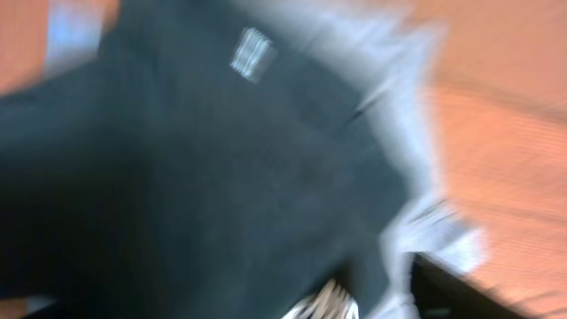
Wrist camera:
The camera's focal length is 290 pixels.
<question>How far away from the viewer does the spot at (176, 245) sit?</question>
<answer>Depth: 24.6 cm.</answer>
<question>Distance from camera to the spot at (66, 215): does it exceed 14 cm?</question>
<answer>Yes</answer>
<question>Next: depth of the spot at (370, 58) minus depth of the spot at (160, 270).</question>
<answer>My estimate is 12.7 cm.</answer>
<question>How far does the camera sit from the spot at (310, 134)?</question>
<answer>That's 32.6 cm.</answer>
